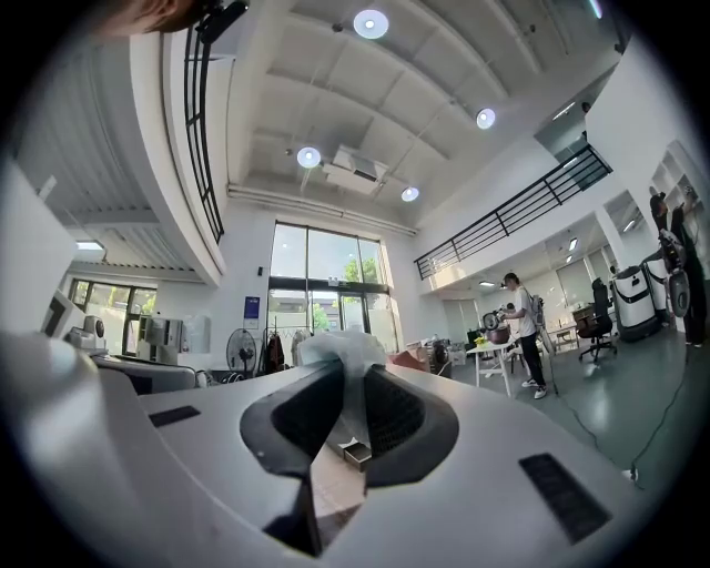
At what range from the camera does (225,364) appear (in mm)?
2496

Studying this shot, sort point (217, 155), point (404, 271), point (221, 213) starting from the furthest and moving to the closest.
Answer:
1. point (404, 271)
2. point (221, 213)
3. point (217, 155)

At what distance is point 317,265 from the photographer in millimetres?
4435

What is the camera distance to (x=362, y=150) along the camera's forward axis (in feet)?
13.30

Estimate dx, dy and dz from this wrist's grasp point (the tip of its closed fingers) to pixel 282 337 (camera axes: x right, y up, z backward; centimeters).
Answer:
(-157.2, -118.4, -327.4)

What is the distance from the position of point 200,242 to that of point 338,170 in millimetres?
3442

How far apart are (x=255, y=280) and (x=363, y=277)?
2.92m

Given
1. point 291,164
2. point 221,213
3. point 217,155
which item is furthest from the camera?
point 291,164

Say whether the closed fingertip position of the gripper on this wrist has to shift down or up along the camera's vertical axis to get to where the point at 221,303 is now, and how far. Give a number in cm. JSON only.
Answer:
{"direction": "down", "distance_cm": 39.8}

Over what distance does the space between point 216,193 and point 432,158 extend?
5.88 m

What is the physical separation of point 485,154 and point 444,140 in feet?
4.09

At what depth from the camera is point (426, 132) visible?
353.4cm

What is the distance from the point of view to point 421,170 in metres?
4.71

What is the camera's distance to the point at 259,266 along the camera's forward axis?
11.342ft

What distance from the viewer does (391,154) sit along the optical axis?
422.3cm

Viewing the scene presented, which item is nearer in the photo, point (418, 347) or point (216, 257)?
point (216, 257)

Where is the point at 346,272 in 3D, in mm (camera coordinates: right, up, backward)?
(-240, 248, -4799)

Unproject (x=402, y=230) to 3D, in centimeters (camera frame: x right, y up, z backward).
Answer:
(168.1, 181.4, -573.4)

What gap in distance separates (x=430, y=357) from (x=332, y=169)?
17.170 ft

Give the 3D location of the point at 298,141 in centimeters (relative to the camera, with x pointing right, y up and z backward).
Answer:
(-145.3, 362.4, -349.8)

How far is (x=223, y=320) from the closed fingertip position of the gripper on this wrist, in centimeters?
376.0

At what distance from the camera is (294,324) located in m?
3.61

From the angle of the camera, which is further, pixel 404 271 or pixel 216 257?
pixel 404 271

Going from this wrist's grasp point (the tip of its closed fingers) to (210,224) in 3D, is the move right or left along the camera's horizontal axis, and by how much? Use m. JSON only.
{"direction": "left", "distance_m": 2.839}

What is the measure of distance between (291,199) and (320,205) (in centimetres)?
80.2

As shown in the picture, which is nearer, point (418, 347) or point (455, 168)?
point (418, 347)

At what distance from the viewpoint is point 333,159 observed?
3.88 m
